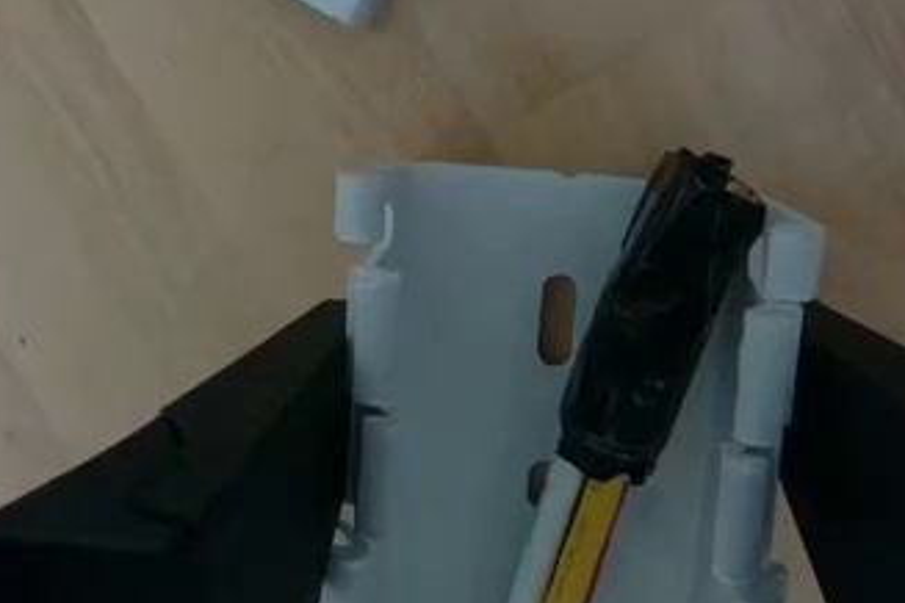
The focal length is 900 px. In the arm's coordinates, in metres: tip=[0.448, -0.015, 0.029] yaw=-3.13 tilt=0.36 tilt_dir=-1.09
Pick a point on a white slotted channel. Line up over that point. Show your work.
White slotted channel: pixel (494, 369)
Where the gripper would land: (555, 342)
Gap right in the picture: about -0.006 m
Gap up in the picture: about -0.002 m
Picture right, in the arm's axes = (cos(yaw), sin(yaw)) = (cos(-3.13), sin(-3.13)) = (-1.000, -0.012)
Picture up, in the arm's axes = (-sin(yaw), cos(yaw)) = (0.012, -1.000)
Move = gap right * picture right + gap up * picture up = -0.006 * (-1.000, -0.012) + (-0.002) * (0.012, -1.000) = (0.006, 0.002) m
Target = tip + move = (0.448, -0.015) + (0.006, 0.002) = (0.454, -0.013) m
Distance to move = sqrt(0.006^2 + 0.002^2) = 0.006 m
Lined up before moving (within 0.02 m)? 0.006 < 0.02, so yes
